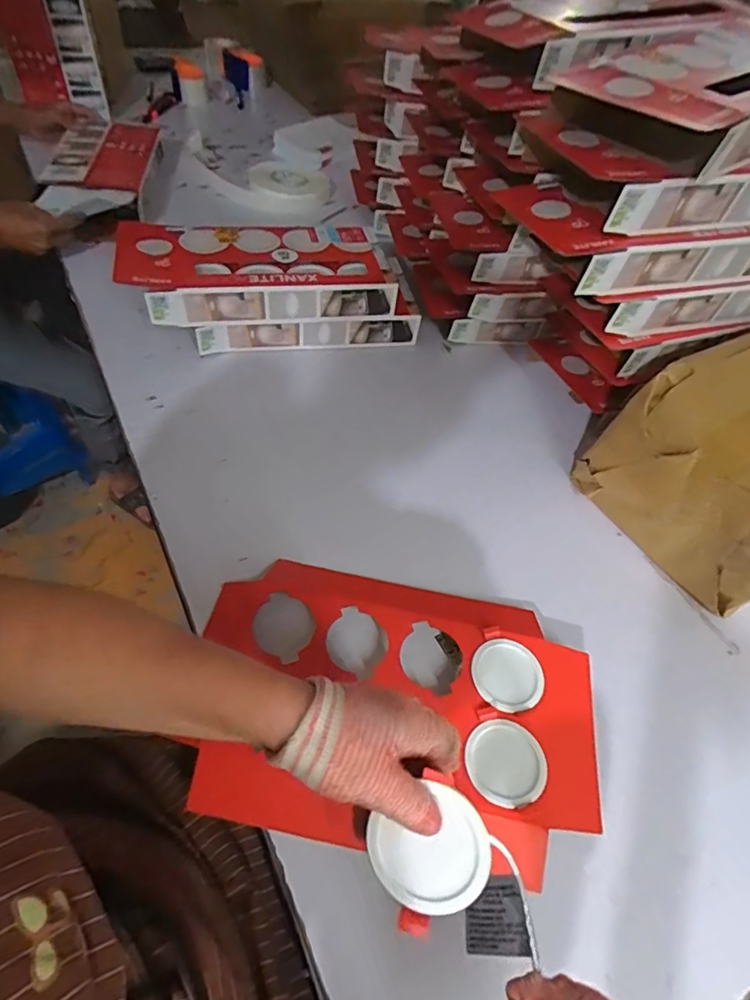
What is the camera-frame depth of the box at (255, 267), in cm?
79.3
